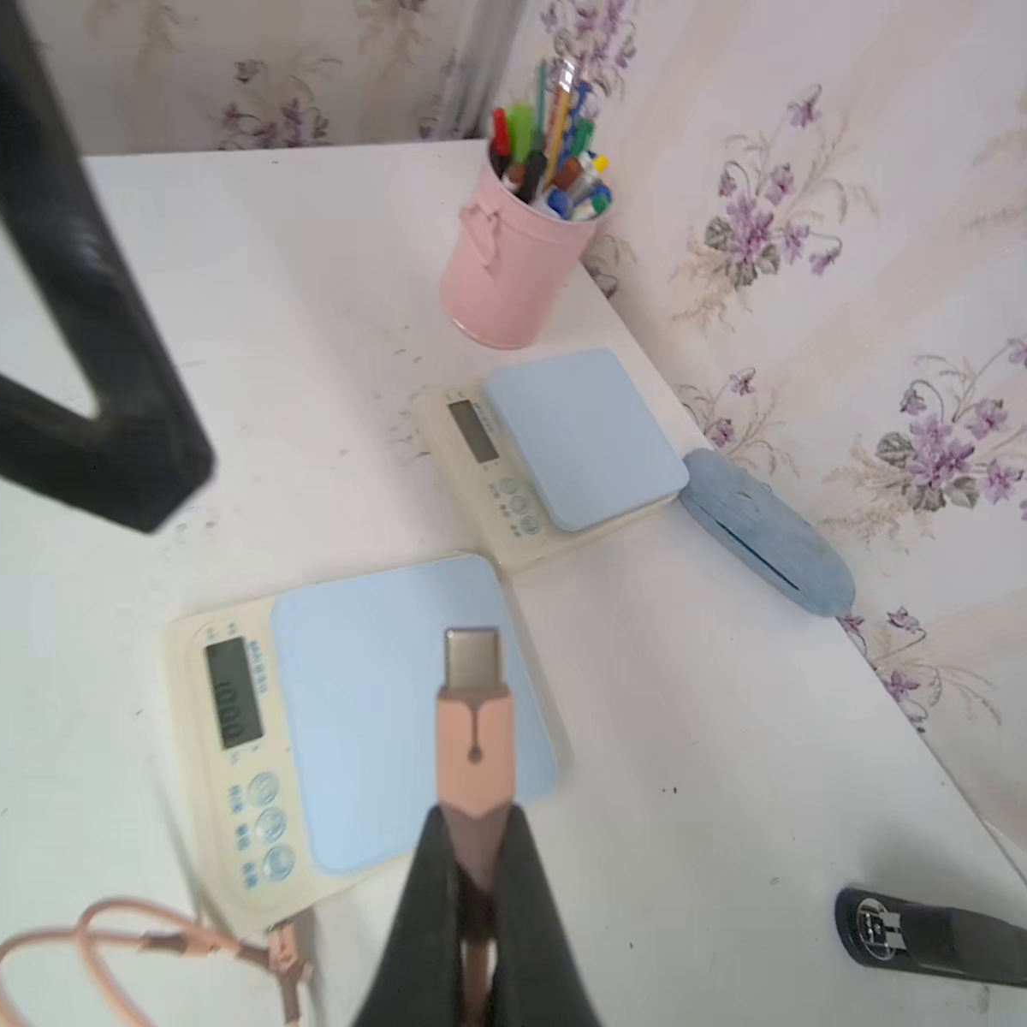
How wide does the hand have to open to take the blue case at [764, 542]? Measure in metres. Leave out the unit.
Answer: 0.055
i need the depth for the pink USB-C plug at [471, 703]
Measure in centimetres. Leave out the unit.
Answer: 7.6
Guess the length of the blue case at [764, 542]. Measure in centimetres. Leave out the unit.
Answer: 15.7
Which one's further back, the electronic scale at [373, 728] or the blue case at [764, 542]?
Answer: blue case
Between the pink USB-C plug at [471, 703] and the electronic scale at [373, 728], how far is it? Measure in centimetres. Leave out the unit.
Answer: 21.6
